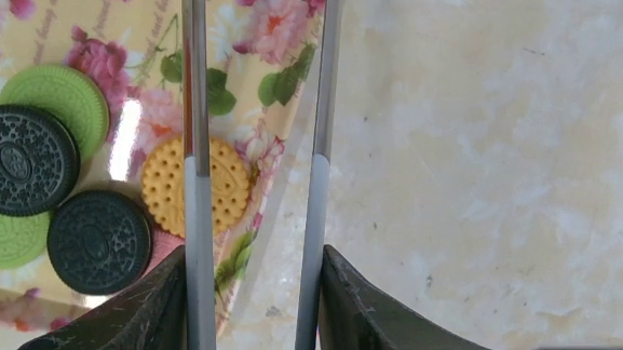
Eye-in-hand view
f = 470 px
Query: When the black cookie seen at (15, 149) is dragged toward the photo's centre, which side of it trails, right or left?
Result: left
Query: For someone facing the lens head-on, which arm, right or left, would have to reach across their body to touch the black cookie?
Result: left
